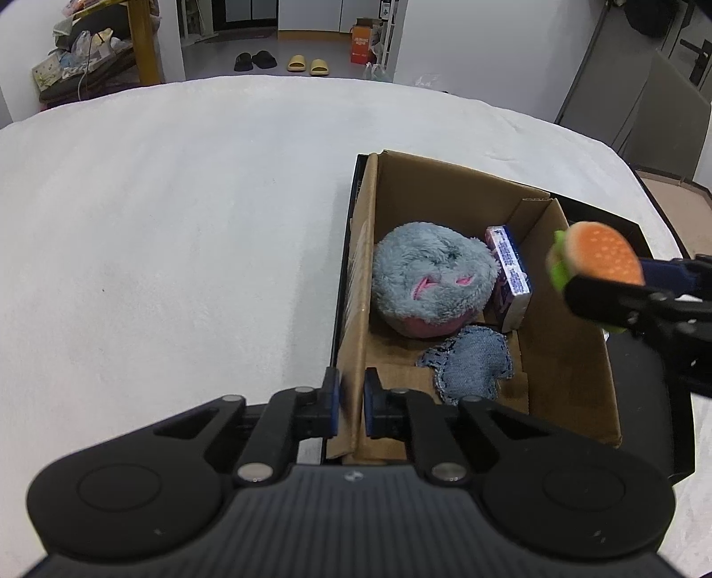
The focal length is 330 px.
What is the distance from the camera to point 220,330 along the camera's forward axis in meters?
0.243

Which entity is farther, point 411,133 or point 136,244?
point 411,133

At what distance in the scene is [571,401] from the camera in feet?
0.572

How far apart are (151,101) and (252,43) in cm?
209.3

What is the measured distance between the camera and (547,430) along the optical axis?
0.229 feet

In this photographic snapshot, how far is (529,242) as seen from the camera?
258mm

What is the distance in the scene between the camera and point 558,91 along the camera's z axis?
1.200 metres

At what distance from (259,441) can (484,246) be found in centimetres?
21.5

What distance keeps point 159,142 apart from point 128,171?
2.83 inches

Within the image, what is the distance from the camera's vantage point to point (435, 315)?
0.204 meters

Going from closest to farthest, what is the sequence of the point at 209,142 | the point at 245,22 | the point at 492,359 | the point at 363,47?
the point at 492,359, the point at 209,142, the point at 363,47, the point at 245,22

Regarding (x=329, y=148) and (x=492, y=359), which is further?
(x=329, y=148)

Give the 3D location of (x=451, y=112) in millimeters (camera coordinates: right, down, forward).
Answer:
(178, -322, 510)

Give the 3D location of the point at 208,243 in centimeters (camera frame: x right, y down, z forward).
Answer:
(-13.4, -4.6, 29.0)

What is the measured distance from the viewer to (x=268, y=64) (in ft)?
5.152

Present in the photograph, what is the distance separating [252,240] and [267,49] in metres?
2.284

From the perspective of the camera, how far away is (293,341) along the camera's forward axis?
0.244m

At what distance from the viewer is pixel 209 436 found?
7.1cm

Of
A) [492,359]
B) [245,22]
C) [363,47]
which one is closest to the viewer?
[492,359]

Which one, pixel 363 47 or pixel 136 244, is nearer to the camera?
pixel 136 244

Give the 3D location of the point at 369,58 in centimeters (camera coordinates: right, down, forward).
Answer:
(11.1, -142.7, 165.0)

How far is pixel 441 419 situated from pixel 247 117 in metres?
0.500

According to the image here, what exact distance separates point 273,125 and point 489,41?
130.1 centimetres
